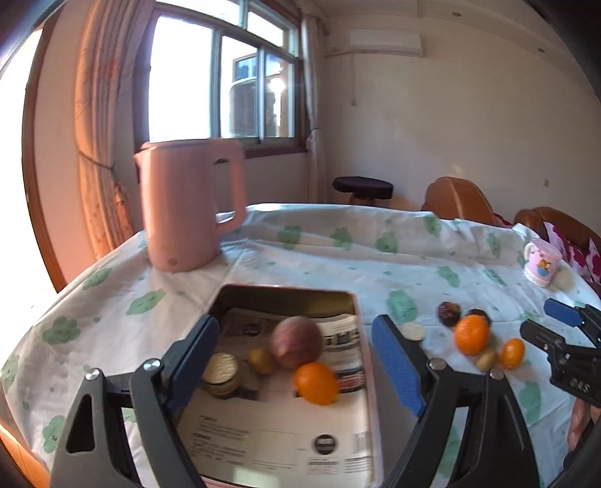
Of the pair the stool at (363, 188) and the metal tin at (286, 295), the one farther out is the stool.
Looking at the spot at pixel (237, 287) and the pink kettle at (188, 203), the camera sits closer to the spot at pixel (237, 287).
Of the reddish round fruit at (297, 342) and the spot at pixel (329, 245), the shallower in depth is the reddish round fruit at (297, 342).
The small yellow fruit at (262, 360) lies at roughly 186 mm from the camera.
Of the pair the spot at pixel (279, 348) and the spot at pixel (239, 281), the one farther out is the spot at pixel (239, 281).
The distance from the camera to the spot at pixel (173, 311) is 263 mm.
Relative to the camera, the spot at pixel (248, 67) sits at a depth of 1326 mm.
